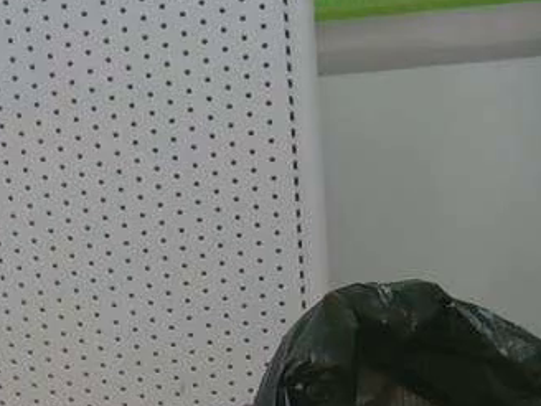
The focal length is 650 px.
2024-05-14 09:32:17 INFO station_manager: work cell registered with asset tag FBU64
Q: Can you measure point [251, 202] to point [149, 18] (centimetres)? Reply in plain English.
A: Close to 17.8 centimeters.
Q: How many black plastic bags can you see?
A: Just one.
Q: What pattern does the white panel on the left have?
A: It is covered in rows of small dark round holes.
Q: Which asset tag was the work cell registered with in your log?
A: The work cell was registered with asset tag FBU64.
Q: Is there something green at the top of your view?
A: Yes, a green strip.
